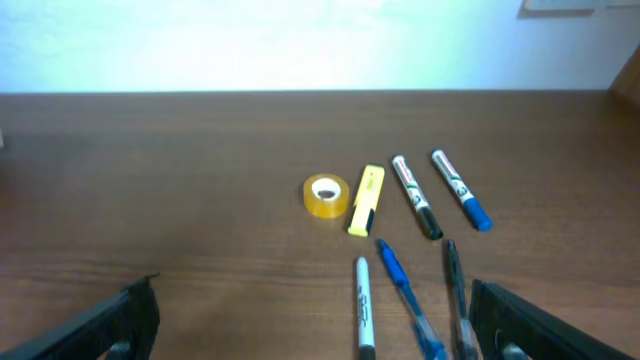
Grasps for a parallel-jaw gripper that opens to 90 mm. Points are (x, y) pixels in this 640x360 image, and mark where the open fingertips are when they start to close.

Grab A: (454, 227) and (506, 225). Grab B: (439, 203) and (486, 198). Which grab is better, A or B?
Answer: B

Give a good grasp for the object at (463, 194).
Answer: [[434, 193], [476, 185]]

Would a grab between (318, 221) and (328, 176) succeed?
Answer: Yes

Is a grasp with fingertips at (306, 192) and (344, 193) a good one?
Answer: No

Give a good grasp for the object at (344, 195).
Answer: [[299, 202], [351, 193]]

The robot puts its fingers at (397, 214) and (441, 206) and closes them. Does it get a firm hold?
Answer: Yes

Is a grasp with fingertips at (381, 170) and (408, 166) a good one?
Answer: No

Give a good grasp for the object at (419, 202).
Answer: [[398, 198], [427, 195]]

